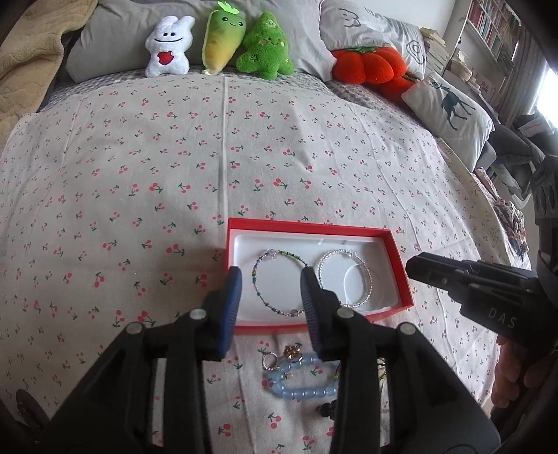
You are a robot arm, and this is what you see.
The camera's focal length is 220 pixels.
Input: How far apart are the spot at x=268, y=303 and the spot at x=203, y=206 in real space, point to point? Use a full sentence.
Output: The spot at x=203, y=206 lies at a distance from the spot at x=268, y=303 of about 12.9 cm.
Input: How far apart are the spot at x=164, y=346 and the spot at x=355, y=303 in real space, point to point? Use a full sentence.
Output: The spot at x=355, y=303 lies at a distance from the spot at x=164, y=346 of about 17.2 cm.
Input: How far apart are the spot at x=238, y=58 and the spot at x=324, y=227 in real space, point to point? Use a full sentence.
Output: The spot at x=324, y=227 lies at a distance from the spot at x=238, y=58 of about 49.7 cm.
